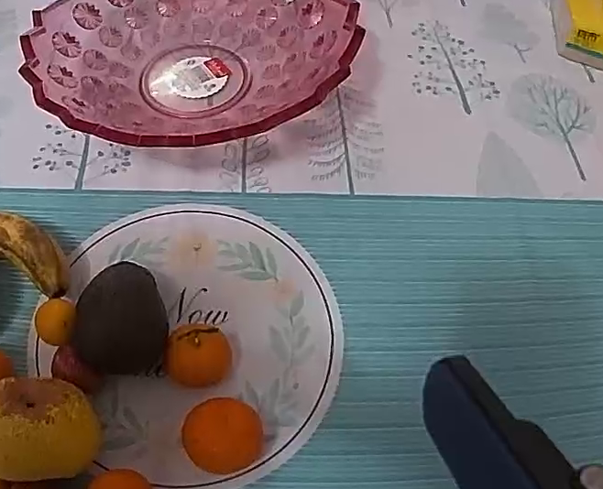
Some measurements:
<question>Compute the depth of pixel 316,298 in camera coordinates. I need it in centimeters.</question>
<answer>around 37.5 cm</answer>
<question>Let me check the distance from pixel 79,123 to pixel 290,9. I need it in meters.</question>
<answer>around 0.233 m</answer>
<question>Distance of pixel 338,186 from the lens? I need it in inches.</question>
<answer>around 16.7 in</answer>
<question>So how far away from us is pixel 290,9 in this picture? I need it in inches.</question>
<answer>around 18.9 in</answer>
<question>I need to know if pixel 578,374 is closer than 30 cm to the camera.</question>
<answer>no</answer>
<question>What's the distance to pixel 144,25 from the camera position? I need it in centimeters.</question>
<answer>around 48.7 cm</answer>
